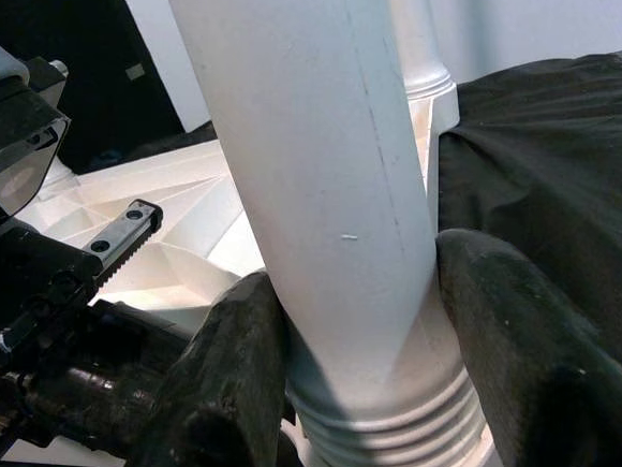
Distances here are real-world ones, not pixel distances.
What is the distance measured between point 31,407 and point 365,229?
10.7cm

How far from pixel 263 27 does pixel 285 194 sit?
0.086 feet

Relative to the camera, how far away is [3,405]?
12.3cm

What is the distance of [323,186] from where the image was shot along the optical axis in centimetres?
7.1

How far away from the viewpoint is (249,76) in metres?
0.07

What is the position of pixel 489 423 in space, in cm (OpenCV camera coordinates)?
(3.1, 3.3, 7.5)

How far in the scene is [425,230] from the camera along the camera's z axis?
0.261 feet

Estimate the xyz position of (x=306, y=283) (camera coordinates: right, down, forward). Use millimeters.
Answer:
(-1, 9, 79)

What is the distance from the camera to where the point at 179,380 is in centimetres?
6.6

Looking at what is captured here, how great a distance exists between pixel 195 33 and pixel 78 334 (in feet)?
0.32

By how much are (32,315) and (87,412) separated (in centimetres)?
3.0

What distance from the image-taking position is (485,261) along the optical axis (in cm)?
7.7

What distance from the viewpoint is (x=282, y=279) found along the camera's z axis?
0.08 m

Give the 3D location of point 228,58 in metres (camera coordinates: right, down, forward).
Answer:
(-0.013, -0.027, 0.067)

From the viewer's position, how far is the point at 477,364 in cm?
7.5

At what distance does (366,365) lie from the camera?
0.274 ft

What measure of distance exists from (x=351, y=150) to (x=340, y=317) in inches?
1.21

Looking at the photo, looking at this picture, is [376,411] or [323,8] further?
[376,411]
